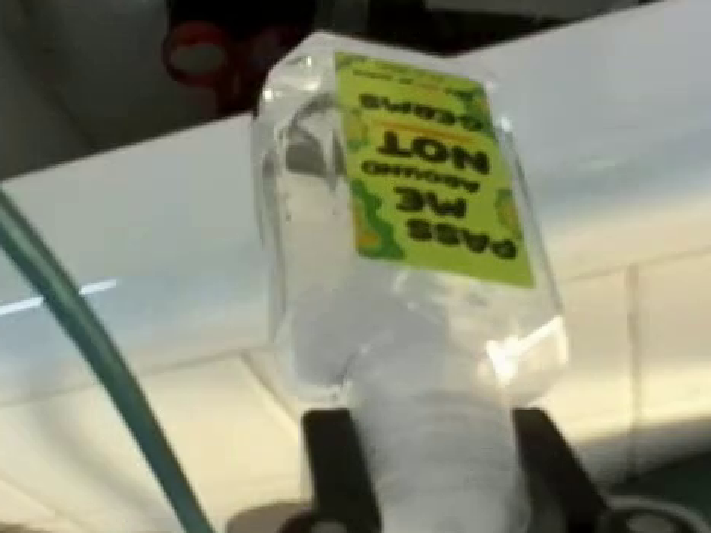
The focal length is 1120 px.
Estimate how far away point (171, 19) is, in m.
0.43
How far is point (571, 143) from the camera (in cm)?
28.7
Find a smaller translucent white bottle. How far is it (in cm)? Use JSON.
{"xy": [417, 311], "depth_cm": 17.3}
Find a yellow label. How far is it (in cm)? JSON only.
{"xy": [431, 186], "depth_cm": 18.6}
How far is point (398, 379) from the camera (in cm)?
16.7
